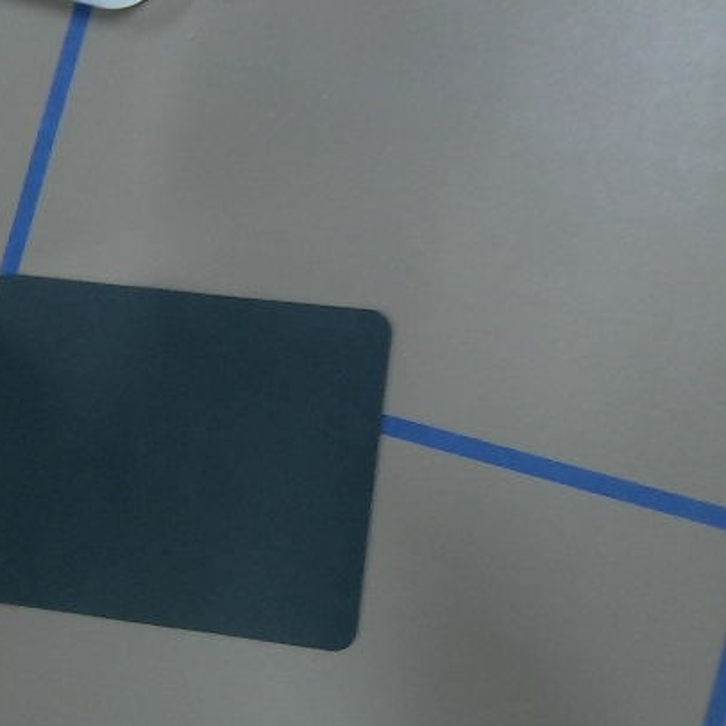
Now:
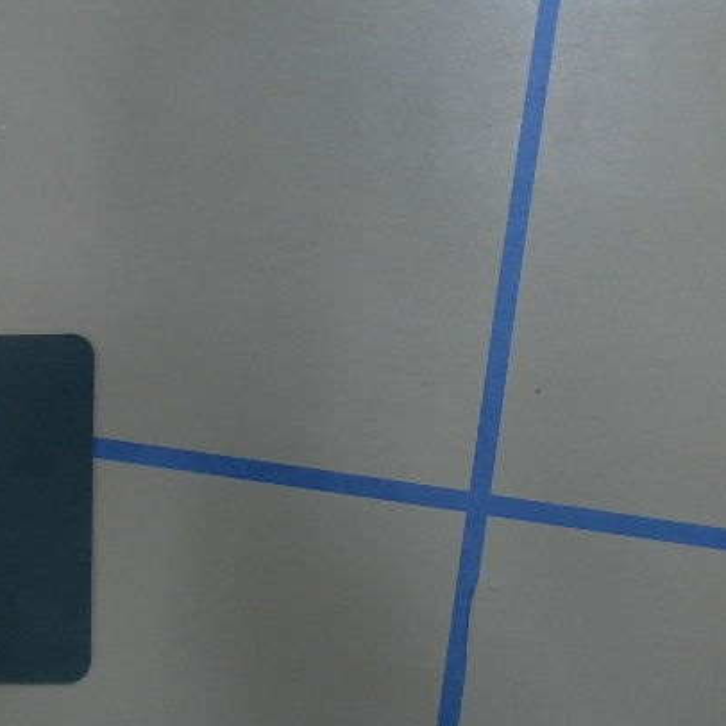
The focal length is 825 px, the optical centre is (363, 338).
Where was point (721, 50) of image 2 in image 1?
out of view
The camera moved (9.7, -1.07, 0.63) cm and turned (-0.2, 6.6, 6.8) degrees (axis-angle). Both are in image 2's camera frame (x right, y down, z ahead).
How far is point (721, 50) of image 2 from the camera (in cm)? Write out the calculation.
In image 1: out of view, so can't triangulate
Depth by eye ≈ 41.3 cm
